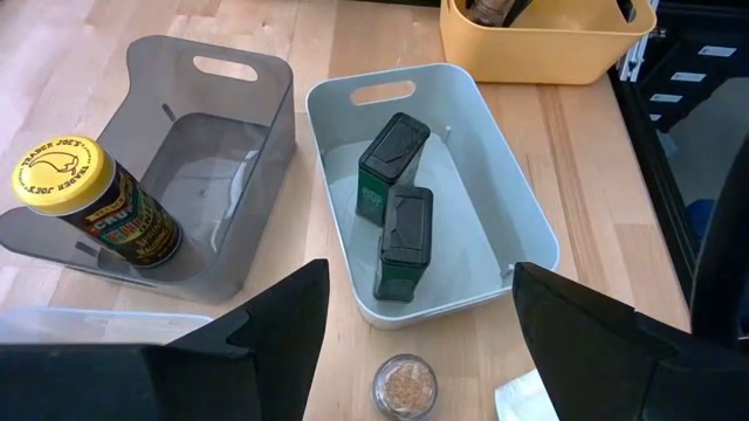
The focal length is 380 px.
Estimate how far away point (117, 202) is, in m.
0.233
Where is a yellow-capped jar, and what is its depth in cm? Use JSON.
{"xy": [74, 185], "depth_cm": 20.9}
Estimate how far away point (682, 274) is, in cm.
33.3
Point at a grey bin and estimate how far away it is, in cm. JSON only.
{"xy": [199, 132], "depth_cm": 36.7}
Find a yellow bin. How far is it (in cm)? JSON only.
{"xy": [568, 39], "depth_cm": 36.2}
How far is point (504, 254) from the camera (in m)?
0.303
